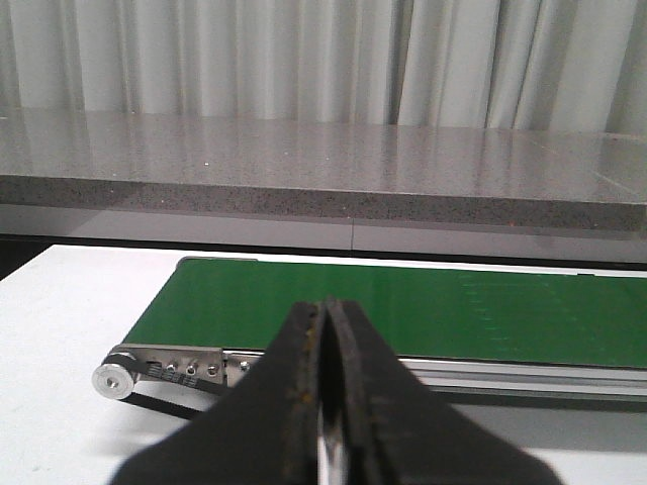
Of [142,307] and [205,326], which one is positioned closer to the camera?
[205,326]

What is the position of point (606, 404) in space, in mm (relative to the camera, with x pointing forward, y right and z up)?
(406, 229, -150)

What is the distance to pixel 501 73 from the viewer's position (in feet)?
3.910

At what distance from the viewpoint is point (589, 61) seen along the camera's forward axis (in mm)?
1201

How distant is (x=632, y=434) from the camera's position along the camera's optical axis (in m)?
0.375

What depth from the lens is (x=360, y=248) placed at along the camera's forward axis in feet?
2.236

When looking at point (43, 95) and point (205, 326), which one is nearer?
point (205, 326)

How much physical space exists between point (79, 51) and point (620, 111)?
1309mm

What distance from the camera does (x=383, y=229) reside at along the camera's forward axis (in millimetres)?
667

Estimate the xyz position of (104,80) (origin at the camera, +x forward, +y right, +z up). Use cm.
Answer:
(118.9, -52.3, 33.3)

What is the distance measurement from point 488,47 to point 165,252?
88.9cm

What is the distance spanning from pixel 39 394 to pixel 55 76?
1018 mm

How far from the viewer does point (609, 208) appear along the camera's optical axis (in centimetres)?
62.9

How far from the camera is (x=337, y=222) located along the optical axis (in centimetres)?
66.8

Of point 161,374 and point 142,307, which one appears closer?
point 161,374

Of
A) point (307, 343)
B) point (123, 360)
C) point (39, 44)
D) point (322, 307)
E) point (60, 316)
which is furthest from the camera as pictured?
point (39, 44)

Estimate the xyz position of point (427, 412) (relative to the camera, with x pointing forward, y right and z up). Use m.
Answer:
(0.072, 0.015, -0.028)

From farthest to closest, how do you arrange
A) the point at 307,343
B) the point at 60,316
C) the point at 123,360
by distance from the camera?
the point at 60,316, the point at 123,360, the point at 307,343

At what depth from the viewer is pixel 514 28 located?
114.6cm

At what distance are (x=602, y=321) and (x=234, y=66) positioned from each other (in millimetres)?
1037

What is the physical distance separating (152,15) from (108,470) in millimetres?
1055

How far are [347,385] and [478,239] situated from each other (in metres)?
0.618

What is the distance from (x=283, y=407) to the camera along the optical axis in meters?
0.072
